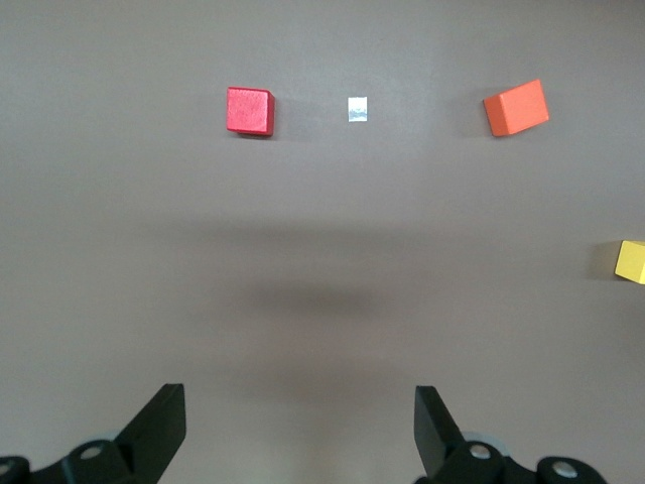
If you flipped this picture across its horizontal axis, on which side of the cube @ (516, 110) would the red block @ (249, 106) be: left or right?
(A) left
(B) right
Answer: (A)
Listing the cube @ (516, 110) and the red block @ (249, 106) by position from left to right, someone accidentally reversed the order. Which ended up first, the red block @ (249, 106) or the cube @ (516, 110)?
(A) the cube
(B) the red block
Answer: (A)
